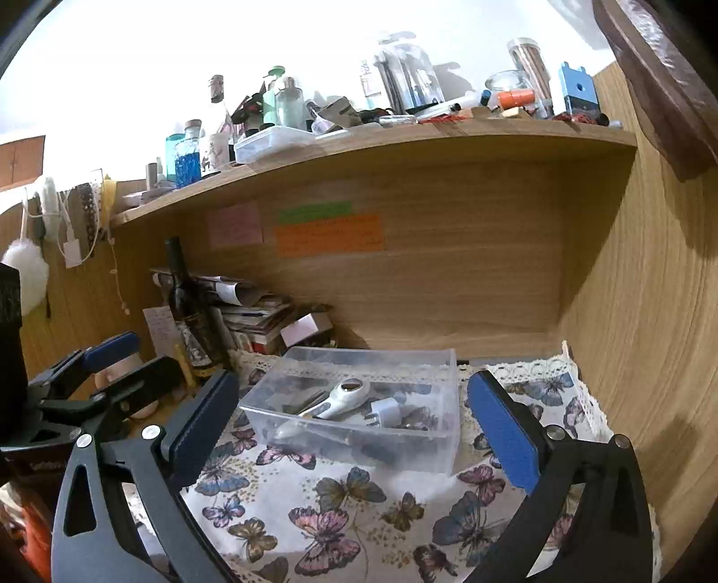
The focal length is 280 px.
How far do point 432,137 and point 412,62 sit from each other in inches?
9.96

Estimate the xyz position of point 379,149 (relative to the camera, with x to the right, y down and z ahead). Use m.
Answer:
(0.025, -0.135, 0.227)

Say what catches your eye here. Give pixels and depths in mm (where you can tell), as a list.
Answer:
- wooden side wall (651, 337)
- clear plastic box (442, 442)
- white plug adapter (385, 411): 325 mm
- dark wine bottle (189, 310): 396 mm
- wooden shelf (404, 135): 201 mm
- butterfly cloth (359, 507): 227 mm

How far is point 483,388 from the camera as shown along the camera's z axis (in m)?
0.10

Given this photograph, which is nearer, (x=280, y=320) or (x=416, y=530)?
(x=416, y=530)

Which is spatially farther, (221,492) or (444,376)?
(444,376)

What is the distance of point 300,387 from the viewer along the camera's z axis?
0.45 m

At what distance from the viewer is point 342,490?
25.2 cm

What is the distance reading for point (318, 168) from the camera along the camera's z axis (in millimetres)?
296

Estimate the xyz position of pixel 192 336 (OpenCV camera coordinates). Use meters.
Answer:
(-0.264, 0.064, 0.401)

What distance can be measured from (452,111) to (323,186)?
0.30 metres

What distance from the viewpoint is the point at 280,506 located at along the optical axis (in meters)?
0.23

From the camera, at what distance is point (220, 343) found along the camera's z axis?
17.67 inches

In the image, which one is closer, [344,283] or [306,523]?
[306,523]

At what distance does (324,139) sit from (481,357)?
1.463 feet

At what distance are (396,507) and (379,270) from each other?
1.206 feet

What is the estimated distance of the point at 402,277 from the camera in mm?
472

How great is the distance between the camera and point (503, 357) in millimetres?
456
